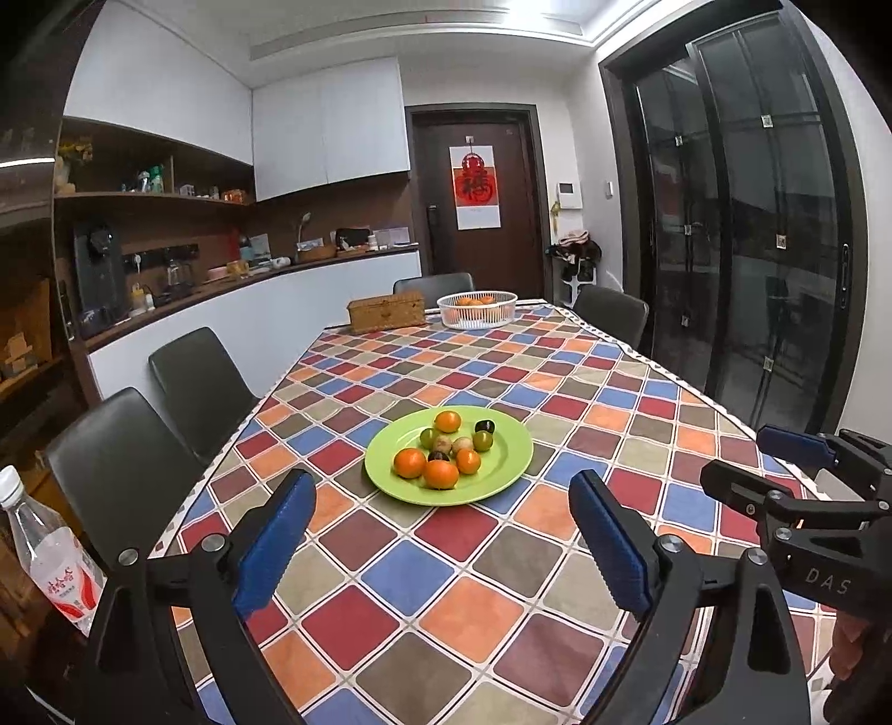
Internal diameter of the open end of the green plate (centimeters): 19.5 cm
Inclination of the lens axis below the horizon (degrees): 21 degrees
